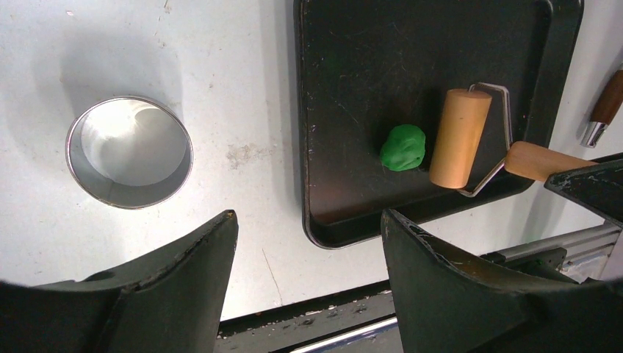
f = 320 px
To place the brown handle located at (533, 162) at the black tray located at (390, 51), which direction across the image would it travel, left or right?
Left.
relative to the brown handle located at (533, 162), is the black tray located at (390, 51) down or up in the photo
Up.
